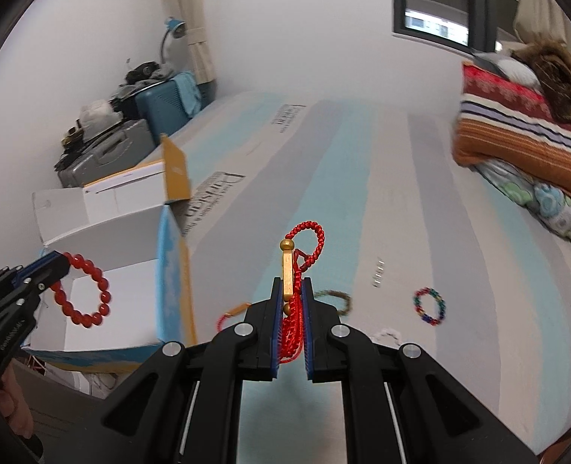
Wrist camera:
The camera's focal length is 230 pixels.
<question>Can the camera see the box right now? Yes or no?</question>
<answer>yes</answer>
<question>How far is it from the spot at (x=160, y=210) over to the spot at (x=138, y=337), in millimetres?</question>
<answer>219</answer>
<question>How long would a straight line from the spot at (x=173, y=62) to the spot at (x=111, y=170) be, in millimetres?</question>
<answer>792</answer>
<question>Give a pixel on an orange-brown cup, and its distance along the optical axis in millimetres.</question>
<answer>can't see any orange-brown cup</answer>
